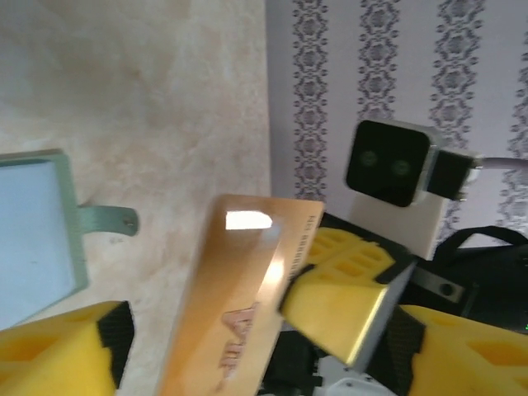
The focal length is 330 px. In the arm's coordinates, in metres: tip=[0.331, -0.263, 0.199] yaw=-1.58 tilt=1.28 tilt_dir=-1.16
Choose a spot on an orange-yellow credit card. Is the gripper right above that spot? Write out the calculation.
Orange-yellow credit card: pixel (239, 301)
Where the gripper would land: (238, 315)
Gap right in the picture ≈ 0.000 m
Gap up in the picture ≈ 0.004 m
Picture right, in the arm's axes = (cos(yaw), sin(yaw)) = (cos(-1.58), sin(-1.58)) = (-0.009, -1.000)
Picture up, in the arm's axes = (-sin(yaw), cos(yaw)) = (1.000, -0.009)
Move = gap right × picture right + gap up × picture up = 0.000 × (-0.009, -1.000) + 0.004 × (1.000, -0.009) = (0.004, 0.000) m
Goal = tip + move = (0.331, -0.263) + (0.004, 0.000) = (0.335, -0.263) m
Length of the move = √(0.004² + 0.000²) = 0.004 m
Lined up (within 0.02 m)? 0.004 < 0.02, so yes
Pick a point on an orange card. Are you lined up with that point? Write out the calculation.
Orange card: pixel (247, 280)
Where the gripper would land: (238, 315)
Gap right in the picture ≈ 0.001 m
Gap up in the picture ≈ 0.010 m
Picture right, in the arm's axes = (cos(yaw), sin(yaw)) = (cos(-1.58), sin(-1.58)) = (-0.009, -1.000)
Picture up, in the arm's axes = (-sin(yaw), cos(yaw)) = (1.000, -0.009)
Move = gap right × picture right + gap up × picture up = 0.001 × (-0.009, -1.000) + 0.010 × (1.000, -0.009) = (0.010, -0.001) m
Goal = tip + move = (0.331, -0.263) + (0.010, -0.001) = (0.341, -0.264) m
Length of the move = √(0.010² + (-0.001)²) = 0.010 m
Lined up (within 0.02 m)? 0.010 < 0.02, so yes
